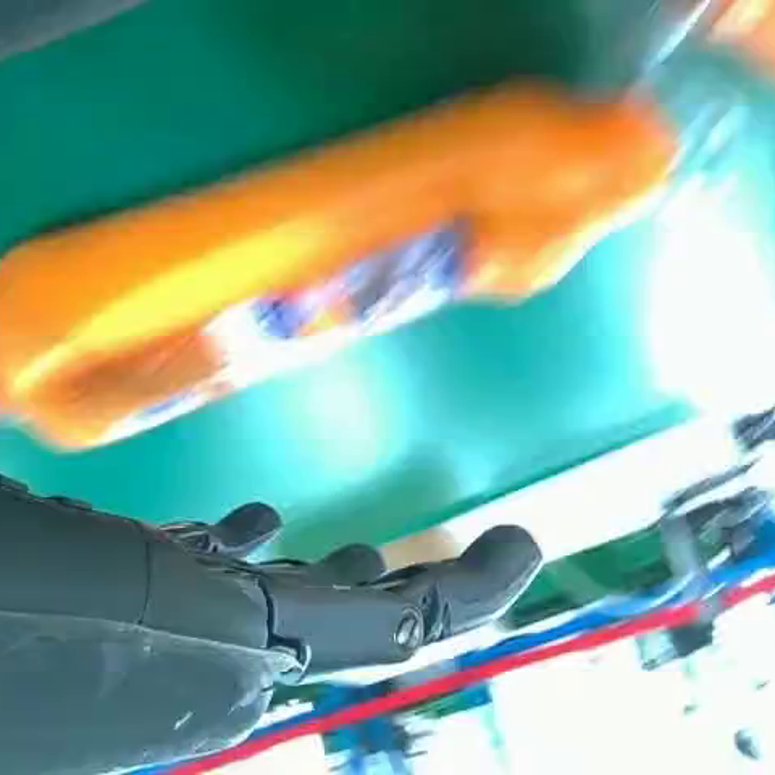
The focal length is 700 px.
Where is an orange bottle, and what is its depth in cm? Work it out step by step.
Pixel: (451, 209)
Endpoints: (287, 160), (346, 340)
Size in the image = √((346 − 287)² + (340 − 160)²) = 189 px
Real size ≈ 6.7 cm
Depth = focal length × real size / size in the image = 700 × 6.7 / 189 = 24.8 cm
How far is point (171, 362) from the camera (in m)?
0.253
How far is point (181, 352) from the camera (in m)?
0.251
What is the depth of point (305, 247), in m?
0.239
